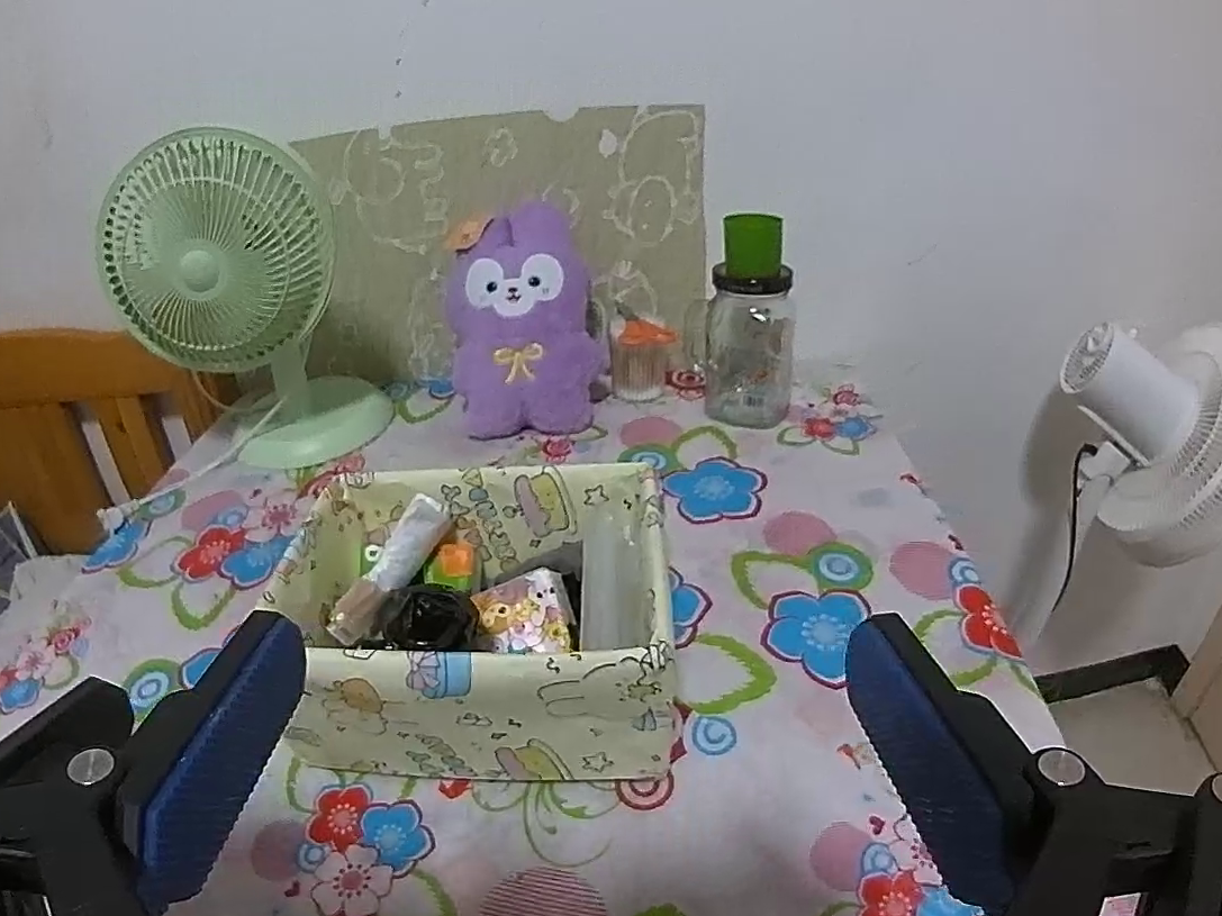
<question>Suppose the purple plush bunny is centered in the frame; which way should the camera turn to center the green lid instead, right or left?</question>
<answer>Right.</answer>
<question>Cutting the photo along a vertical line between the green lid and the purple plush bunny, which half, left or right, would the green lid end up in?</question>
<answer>Right.</answer>
